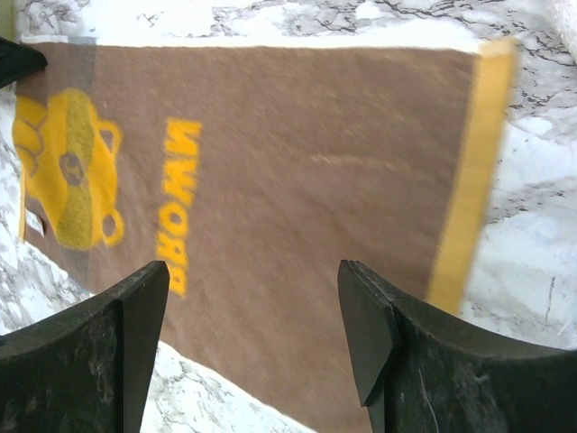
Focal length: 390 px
Hey, is the hand aimed at the brown towel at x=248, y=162 to within about 4 cm? (Y/N) -> N
Moving forward 7.2 cm along where it's aimed, does the hand stay short of the brown towel? (Y/N) -> Y
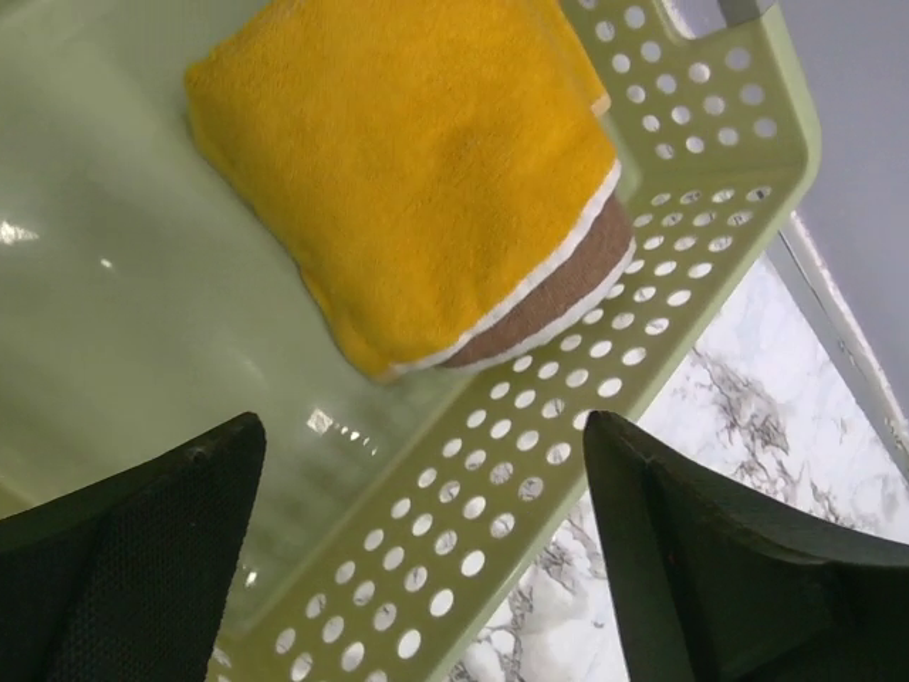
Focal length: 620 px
Moving forward 14 cm along where it's aimed, does the hand stay short of the yellow cloth at x=399, y=131? (Y/N) -> N
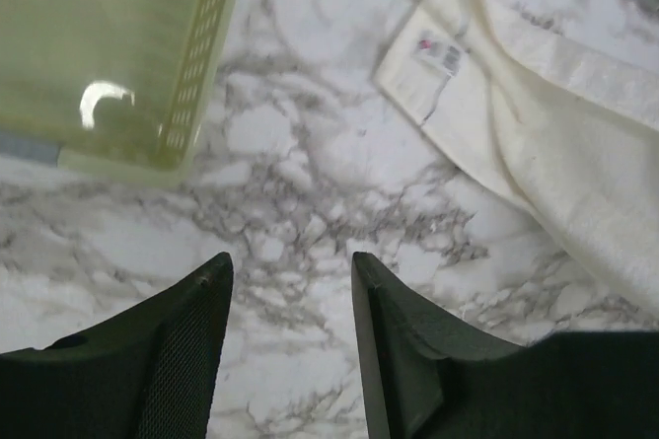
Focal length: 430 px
Moving forward 40 cm along where it's aimed, does the hand stay short of the towel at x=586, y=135? (Y/N) -> N
